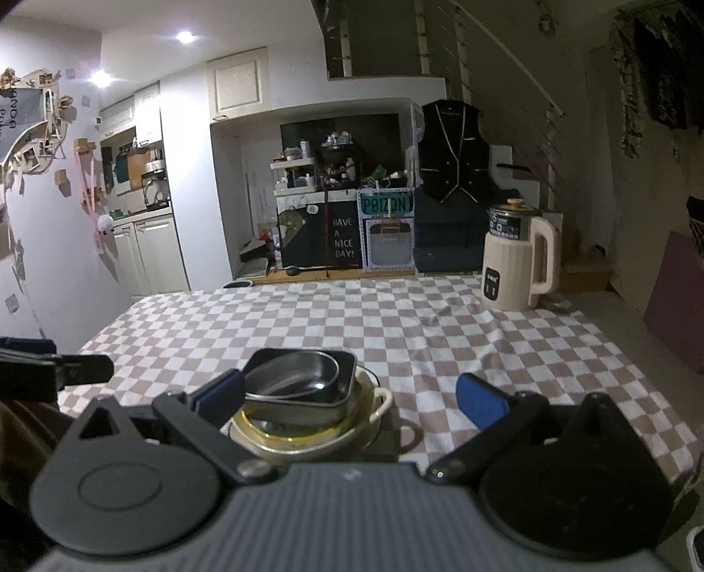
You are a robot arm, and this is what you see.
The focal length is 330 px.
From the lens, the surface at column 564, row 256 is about 239 centimeters away.
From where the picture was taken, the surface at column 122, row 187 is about 250 centimeters away.
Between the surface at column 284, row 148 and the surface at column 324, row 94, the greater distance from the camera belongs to the surface at column 284, row 148.
